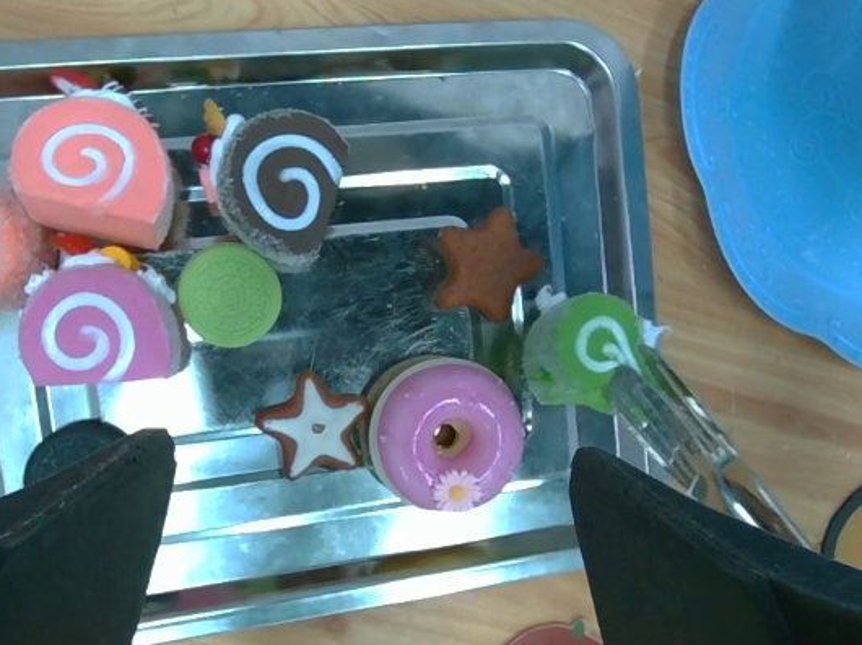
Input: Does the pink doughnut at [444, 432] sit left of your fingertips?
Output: no
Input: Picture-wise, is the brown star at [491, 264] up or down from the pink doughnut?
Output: up
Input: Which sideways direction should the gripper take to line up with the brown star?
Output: right
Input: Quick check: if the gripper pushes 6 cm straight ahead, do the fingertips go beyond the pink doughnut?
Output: no
